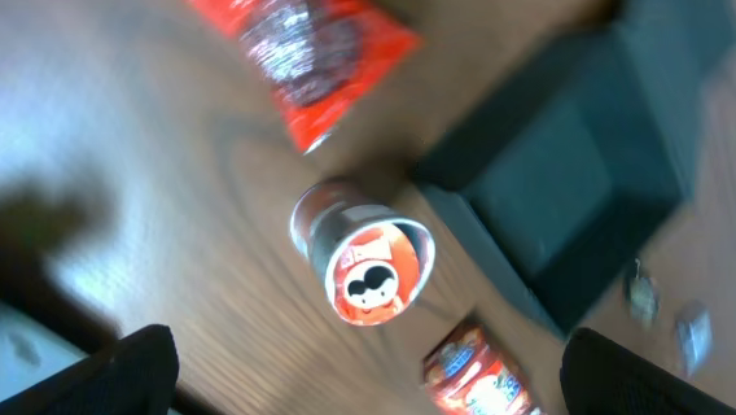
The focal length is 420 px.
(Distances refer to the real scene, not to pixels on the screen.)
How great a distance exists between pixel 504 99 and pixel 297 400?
0.316m

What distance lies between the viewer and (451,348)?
41.0 cm

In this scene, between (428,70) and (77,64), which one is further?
(428,70)

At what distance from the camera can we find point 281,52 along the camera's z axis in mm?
265

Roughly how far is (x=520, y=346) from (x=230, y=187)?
1.190 ft

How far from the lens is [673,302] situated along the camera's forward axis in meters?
0.573

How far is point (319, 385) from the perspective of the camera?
0.382m

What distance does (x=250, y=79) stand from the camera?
0.292 metres

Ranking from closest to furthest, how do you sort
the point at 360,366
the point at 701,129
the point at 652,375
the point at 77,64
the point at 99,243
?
the point at 652,375
the point at 77,64
the point at 99,243
the point at 360,366
the point at 701,129

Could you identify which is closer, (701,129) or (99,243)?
(99,243)

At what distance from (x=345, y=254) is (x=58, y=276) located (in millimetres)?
193

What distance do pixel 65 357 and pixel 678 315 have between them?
70.8 cm

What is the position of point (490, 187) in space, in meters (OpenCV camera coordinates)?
(0.114, -0.019, 0.392)

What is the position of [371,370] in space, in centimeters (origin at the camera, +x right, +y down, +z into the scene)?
(0.3, 15.4, 40.0)

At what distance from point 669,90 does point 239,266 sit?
1.319 feet

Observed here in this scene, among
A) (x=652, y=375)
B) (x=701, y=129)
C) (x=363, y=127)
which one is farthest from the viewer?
(x=701, y=129)

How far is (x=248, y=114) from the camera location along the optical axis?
297mm

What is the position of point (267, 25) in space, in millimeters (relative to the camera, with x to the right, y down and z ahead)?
(-62, -112, 256)

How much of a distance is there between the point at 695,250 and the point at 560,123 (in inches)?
12.85

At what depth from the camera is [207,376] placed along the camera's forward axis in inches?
13.30

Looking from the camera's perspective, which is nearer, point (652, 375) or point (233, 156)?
point (652, 375)

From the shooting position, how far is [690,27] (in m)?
0.448

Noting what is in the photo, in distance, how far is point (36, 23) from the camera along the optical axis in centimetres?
23.8
